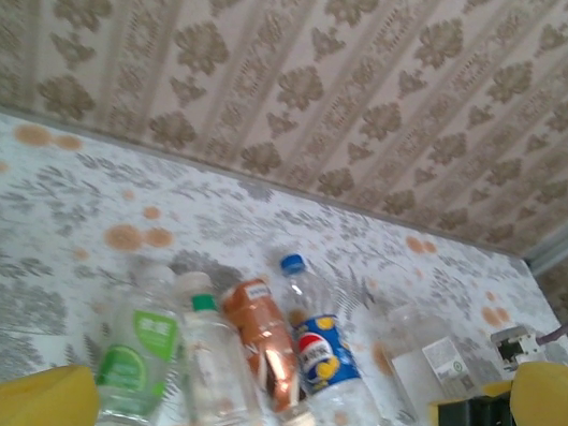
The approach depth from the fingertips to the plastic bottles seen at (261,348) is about 10.3 inches.
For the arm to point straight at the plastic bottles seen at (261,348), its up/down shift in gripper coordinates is 8.8 inches down.
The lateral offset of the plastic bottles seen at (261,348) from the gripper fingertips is 1.5 inches to the left.
